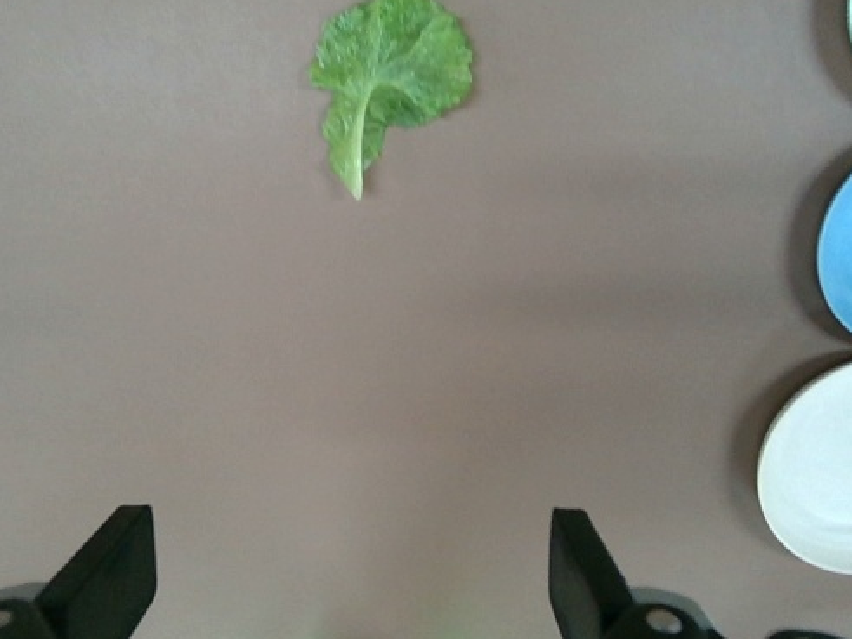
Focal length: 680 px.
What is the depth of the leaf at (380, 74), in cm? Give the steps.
Real size ~ 13.6 cm
Edges: (323, 128), (447, 11)
Size in pixels = sqrt((447 - 323)**2 + (128 - 11)**2) = 170 px
Depth = focal length * real size / size in pixels = 680 * 13.6 / 170 = 54.4 cm
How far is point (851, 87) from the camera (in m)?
0.550
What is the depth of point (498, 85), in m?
0.559
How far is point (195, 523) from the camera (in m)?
0.674
